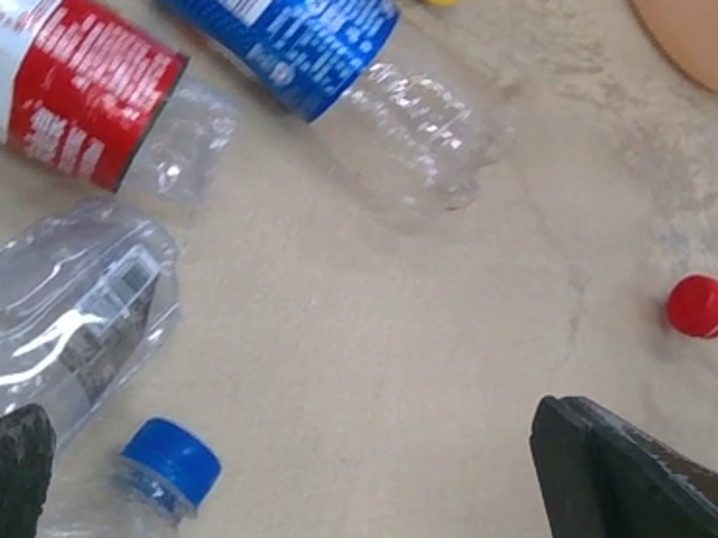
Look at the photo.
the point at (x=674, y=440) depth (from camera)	444 millimetres
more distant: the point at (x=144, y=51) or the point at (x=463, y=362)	The point at (x=463, y=362)
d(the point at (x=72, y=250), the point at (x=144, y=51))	63 millimetres
